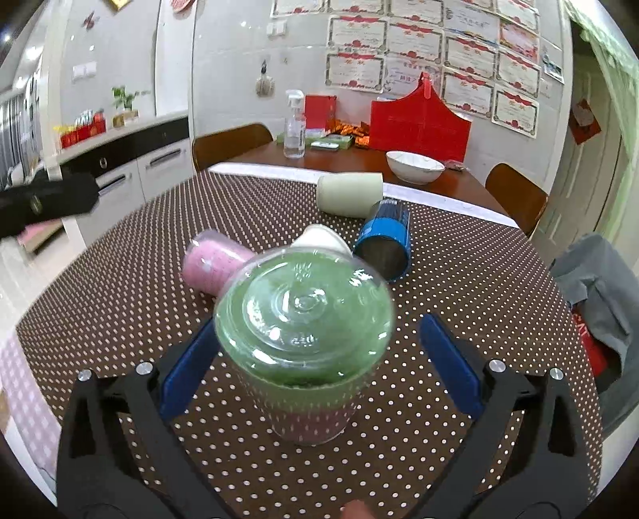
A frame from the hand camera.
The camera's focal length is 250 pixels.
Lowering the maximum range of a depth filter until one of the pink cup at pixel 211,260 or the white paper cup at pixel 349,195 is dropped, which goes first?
the white paper cup
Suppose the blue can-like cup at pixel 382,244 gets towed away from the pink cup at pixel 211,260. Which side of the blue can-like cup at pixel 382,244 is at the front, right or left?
right
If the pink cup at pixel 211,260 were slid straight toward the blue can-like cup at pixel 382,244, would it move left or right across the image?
right
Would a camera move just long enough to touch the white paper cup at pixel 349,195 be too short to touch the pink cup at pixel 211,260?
no
